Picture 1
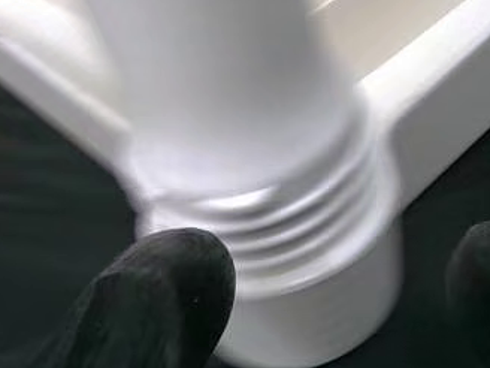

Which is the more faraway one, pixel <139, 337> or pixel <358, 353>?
pixel <358, 353>

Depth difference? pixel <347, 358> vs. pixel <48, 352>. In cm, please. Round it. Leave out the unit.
7

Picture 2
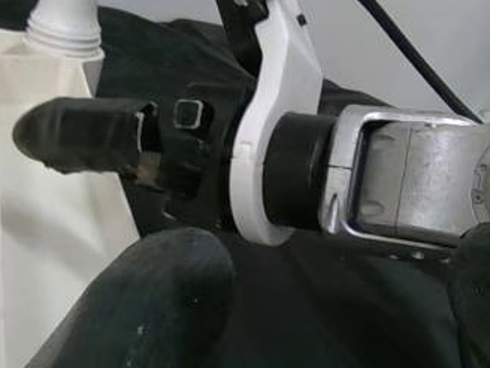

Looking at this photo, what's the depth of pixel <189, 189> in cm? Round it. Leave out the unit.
24

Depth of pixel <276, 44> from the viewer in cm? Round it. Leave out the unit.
23

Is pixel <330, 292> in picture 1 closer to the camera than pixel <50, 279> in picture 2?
Yes.

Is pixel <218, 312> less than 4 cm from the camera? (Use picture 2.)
No.

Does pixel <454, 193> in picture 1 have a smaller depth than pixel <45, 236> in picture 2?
Yes.

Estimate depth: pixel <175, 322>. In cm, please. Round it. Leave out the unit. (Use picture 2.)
7

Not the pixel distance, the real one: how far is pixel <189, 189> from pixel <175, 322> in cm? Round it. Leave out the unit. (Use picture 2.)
16

